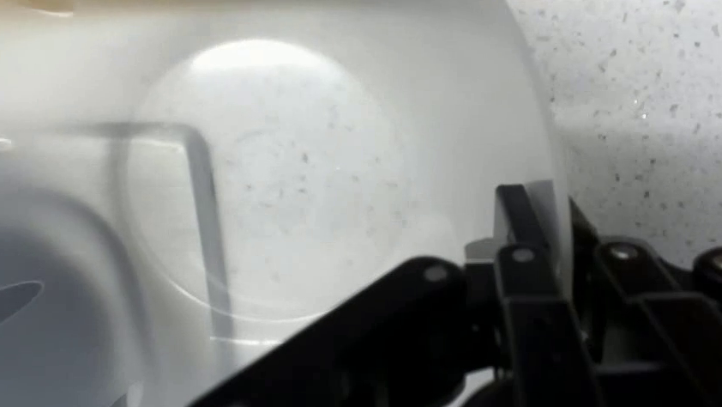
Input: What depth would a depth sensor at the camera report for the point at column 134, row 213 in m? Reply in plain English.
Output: In camera coordinates, the point at column 134, row 213 has a depth of 0.252 meters.
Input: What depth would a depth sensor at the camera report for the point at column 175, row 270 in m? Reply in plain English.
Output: In camera coordinates, the point at column 175, row 270 has a depth of 0.255 meters.
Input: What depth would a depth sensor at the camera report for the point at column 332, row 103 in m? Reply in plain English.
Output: In camera coordinates, the point at column 332, row 103 has a depth of 0.226 meters.
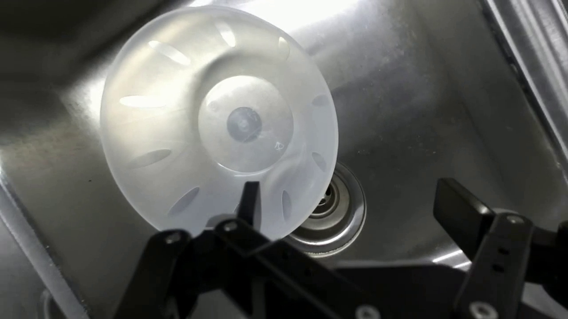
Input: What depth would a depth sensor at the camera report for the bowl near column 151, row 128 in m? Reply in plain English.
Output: In camera coordinates, the bowl near column 151, row 128 has a depth of 0.293 meters.
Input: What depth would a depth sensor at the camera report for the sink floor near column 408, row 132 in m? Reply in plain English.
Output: In camera coordinates, the sink floor near column 408, row 132 has a depth of 0.306 meters.
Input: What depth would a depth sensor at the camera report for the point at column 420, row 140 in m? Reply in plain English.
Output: In camera coordinates, the point at column 420, row 140 has a depth of 0.305 meters.
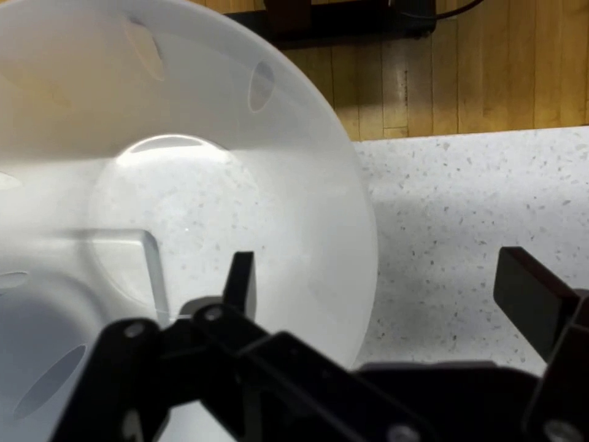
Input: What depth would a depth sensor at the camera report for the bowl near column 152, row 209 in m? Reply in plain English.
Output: In camera coordinates, the bowl near column 152, row 209 has a depth of 0.260 meters.
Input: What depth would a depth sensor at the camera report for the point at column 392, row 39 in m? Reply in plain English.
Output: In camera coordinates, the point at column 392, row 39 has a depth of 1.032 meters.
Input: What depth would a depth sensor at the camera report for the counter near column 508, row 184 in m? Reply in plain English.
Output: In camera coordinates, the counter near column 508, row 184 has a depth of 0.245 meters.
